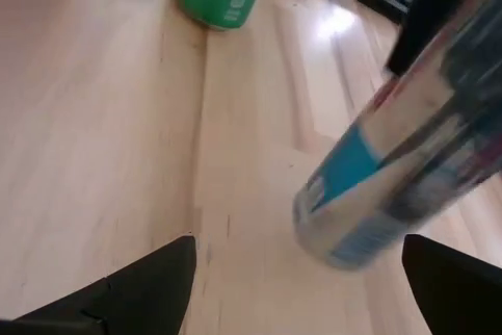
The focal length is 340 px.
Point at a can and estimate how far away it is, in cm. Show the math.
Position in the image: (430, 136)
Endpoints: (412, 65), (488, 176)
Span in pixels = √((488 - 412)² + (176 - 65)²) = 135 px
Real span ≈ 4.5 cm
Depth = focal length × real span / span in pixels = 340 × 4.5 / 135 = 11.3 cm
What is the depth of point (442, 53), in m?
0.105
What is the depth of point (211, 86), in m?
0.238
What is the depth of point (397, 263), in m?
0.236
